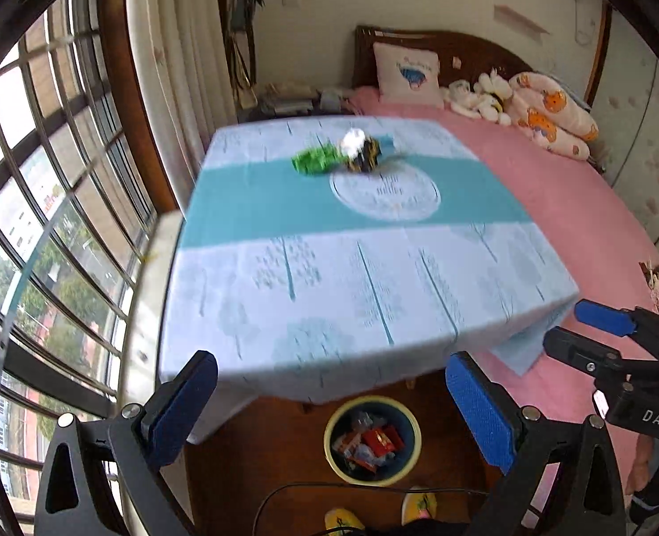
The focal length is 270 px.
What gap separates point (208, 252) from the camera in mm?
369

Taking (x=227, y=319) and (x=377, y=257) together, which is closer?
(x=227, y=319)

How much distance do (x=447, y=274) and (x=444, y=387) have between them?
0.709m

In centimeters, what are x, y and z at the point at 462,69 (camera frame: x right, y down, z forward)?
(82.8, -124.2, 121.8)

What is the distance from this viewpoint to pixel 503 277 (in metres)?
0.355

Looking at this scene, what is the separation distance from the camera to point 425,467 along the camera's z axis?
690mm

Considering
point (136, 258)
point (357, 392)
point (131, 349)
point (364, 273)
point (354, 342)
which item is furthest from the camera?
point (136, 258)

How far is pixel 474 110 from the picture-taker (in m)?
1.240

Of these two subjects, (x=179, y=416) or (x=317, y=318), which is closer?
(x=179, y=416)

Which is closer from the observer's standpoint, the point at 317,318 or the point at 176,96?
the point at 317,318

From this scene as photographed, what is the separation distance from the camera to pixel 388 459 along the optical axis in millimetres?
628

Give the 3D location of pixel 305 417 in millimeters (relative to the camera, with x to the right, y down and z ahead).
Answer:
(-79, 494, 810)

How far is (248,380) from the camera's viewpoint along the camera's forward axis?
285 mm

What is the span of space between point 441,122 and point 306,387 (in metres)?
1.237

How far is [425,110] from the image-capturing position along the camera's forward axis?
3.828 ft

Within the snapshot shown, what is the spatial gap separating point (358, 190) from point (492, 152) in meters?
0.873

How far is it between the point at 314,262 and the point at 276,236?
0.075 metres

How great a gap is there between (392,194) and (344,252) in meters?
0.164

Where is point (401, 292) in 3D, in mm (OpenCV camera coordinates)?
(90, 31, 335)

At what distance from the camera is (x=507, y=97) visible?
1235 millimetres

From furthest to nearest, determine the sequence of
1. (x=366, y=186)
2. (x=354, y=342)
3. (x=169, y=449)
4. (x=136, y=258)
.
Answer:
(x=136, y=258) > (x=366, y=186) > (x=354, y=342) > (x=169, y=449)

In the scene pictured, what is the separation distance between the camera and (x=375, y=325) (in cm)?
30.7

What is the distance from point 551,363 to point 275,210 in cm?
61.9
